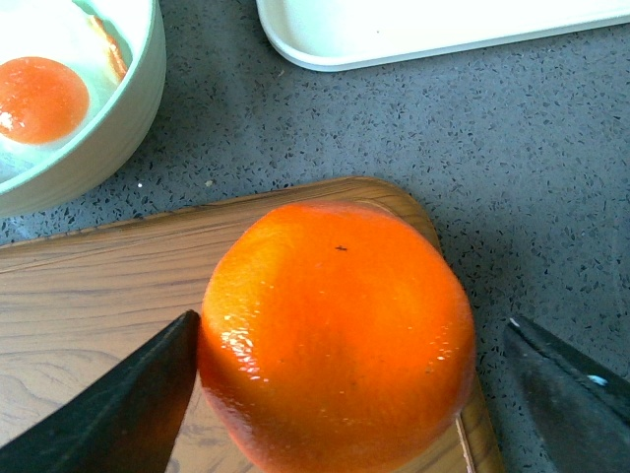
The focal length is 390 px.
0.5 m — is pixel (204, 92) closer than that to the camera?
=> Yes
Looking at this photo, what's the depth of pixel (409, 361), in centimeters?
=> ~8.3 cm
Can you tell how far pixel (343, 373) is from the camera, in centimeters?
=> ~8.1 cm
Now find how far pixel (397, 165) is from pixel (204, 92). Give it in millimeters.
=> ~98 mm
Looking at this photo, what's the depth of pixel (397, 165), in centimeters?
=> ~17.8 cm
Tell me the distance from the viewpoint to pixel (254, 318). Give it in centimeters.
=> ~8.4 cm
